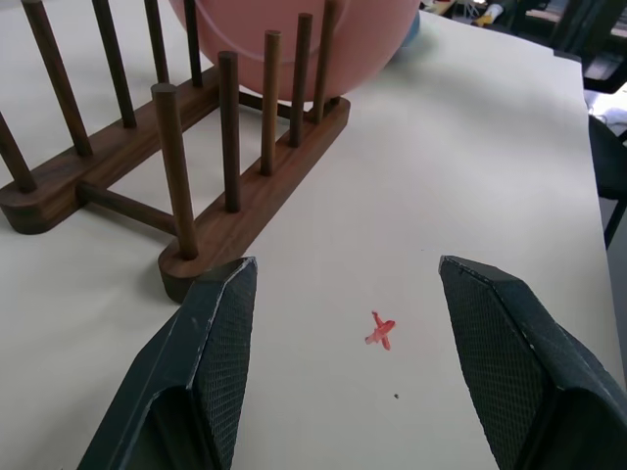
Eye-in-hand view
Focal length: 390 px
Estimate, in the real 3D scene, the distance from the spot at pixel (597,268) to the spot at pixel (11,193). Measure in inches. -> 13.2 in
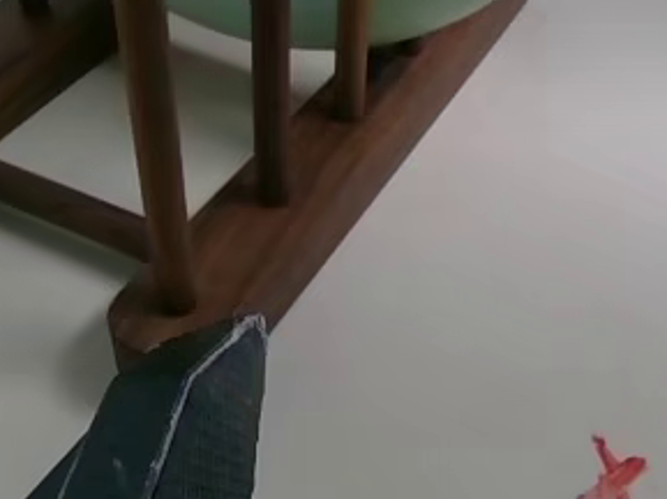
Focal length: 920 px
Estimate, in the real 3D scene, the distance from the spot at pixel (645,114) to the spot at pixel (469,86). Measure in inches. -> 2.2 in
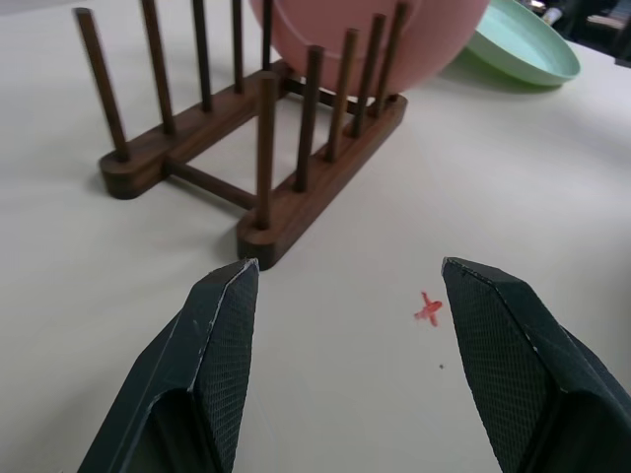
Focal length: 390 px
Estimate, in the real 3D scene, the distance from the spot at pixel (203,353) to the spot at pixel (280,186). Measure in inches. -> 6.7 in
